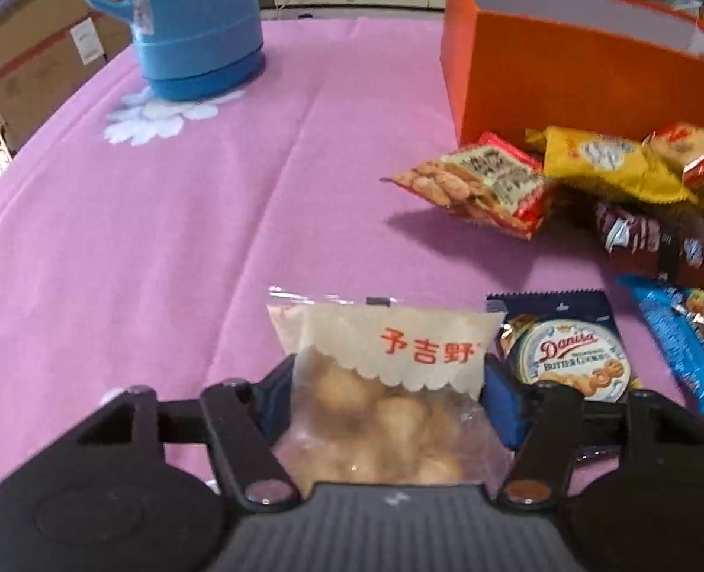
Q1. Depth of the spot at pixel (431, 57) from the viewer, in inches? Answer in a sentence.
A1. Along the camera's viewing axis, the spot at pixel (431, 57) is 15.5 in out.

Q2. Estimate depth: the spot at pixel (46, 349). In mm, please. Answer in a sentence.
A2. In camera coordinates, the spot at pixel (46, 349) has a depth of 204 mm.

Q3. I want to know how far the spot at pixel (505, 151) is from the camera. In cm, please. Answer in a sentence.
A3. In this image, the depth of the spot at pixel (505, 151) is roughly 25.1 cm.

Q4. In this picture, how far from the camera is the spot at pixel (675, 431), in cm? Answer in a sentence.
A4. The spot at pixel (675, 431) has a depth from the camera of 7.1 cm.

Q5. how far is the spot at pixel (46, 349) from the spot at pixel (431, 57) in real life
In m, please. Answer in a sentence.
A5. The distance of the spot at pixel (431, 57) from the spot at pixel (46, 349) is about 0.412 m.

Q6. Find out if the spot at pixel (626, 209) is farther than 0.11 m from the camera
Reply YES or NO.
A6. YES

